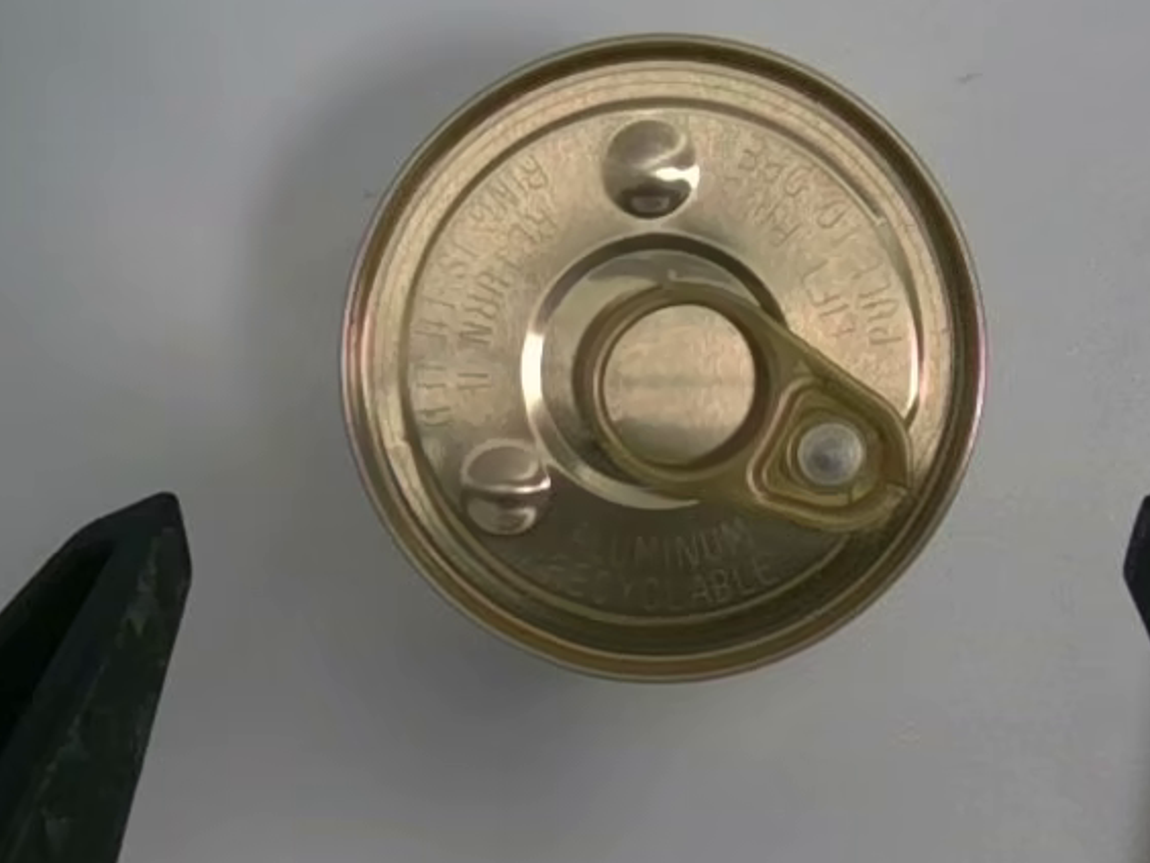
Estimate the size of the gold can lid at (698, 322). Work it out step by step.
True span ≈ 6.6 cm
Opposite edges: (436, 585), (890, 131)
Apparent span = √((890 − 436)² + (585 − 131)²) = 642 px
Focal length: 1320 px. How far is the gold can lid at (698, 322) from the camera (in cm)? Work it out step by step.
Depth = focal length × true span / apparent span = 1320 × 6.6 / 642 = 13.6 cm
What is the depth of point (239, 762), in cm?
19.2
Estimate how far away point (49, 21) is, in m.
0.172
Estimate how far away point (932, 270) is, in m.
0.134
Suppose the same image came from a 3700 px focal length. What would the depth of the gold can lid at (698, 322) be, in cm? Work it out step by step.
Depth = focal length × true span / apparent span = 3700 × 6.6 / 642 = 38.0 cm
